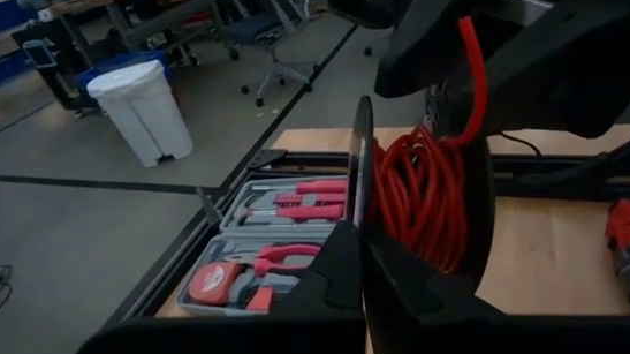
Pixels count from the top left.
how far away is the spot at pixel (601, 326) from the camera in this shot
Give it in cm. 3.5 centimetres
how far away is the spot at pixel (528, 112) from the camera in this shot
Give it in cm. 11.0 centimetres
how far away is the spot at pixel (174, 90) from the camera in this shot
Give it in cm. 382.9 centimetres
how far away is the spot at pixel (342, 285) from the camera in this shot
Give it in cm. 6.8 centimetres
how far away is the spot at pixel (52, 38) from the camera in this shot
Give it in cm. 336.7 centimetres
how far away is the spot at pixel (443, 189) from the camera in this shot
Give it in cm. 11.5 centimetres
